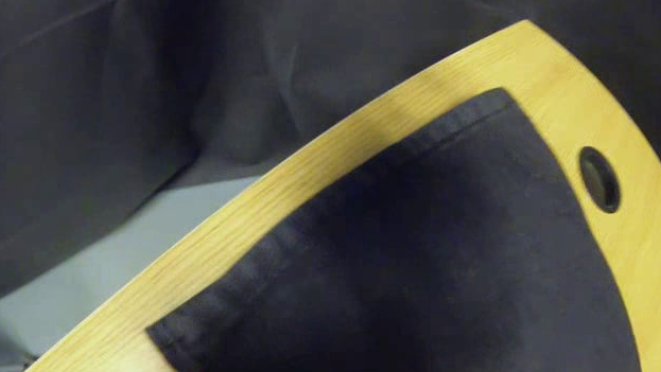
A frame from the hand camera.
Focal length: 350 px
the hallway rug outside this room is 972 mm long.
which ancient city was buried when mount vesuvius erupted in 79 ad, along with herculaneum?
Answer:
pompeii was buried in that eruption.
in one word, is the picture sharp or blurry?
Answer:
blurry
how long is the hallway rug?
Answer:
the hallway rug is 972 mm long.
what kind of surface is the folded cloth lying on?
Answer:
a light wooden tabletop
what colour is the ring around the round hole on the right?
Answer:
black
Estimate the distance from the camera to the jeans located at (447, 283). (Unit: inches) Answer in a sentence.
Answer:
As far as I can tell, the jeans located at (447, 283) are 5.3 inches from the camera.
